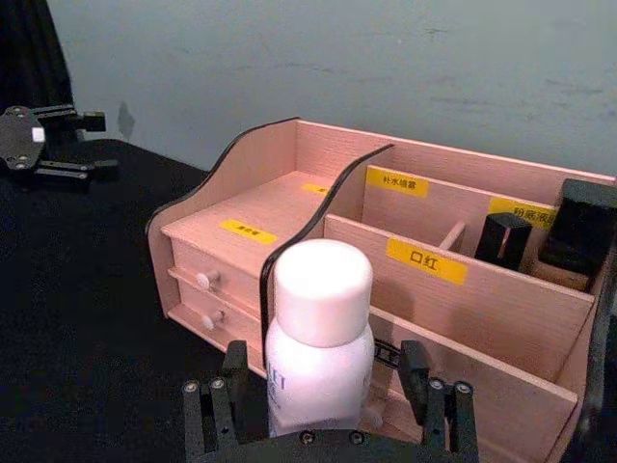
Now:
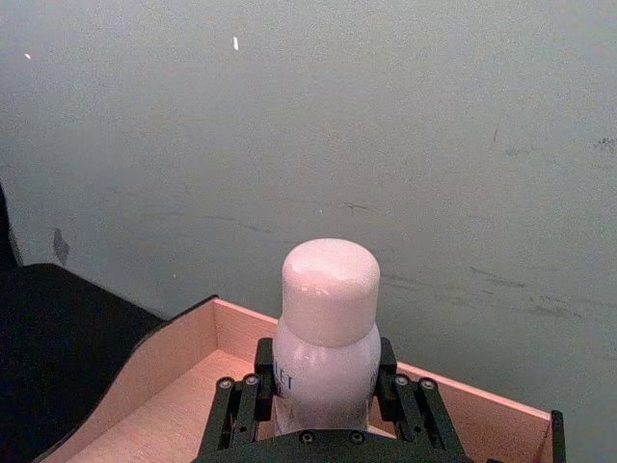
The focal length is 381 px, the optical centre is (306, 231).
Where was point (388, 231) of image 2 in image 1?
[468, 53]
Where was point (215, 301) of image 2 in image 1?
[297, 121]
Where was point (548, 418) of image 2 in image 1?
[613, 180]
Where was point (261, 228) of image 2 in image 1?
[337, 68]
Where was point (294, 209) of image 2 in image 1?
[373, 44]
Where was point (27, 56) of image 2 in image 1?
out of view
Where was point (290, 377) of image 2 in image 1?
moved
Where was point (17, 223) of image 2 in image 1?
[81, 102]
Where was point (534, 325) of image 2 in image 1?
[602, 132]
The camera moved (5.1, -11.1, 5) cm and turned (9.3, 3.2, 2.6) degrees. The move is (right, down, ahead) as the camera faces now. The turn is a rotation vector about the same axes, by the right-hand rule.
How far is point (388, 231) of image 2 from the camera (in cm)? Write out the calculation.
Match in image 1: (468, 53)
Lens distortion: small
Corrected for the turn = (468, 53) rotated by (-9.3, -3.2, -2.6) degrees = (429, 120)
Shift in y = 120 − 231 = -111 px
Pixels from centre = 120 − 231 = -111 px
Depth = (focal length × move down − pixels from centre × move ahead) ÷ shift = (381 × (-11.1) − (-111) × 5) ÷ (-111) = (-4229.1 − (-555)) ÷ (-111) = -3674.1 ÷ (-111) = 33.1 cm
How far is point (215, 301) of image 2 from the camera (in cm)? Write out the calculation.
Match in image 1: (297, 121)
Lens distortion: small
Corrected for the turn = (297, 121) rotated by (-9.3, -3.2, -2.6) degrees = (273, 186)
Shift in y = 186 − 301 = -115 px
Pixels from centre = 186 − 231 = -45 px
Depth = (focal length × move down − pixels from centre × move ahead) ÷ shift = (381 × (-11.1) − (-45) × 5) ÷ (-115) = (-4229.1 − (-225)) ÷ (-115) = -4004.1 ÷ (-115) = 34.8 cm
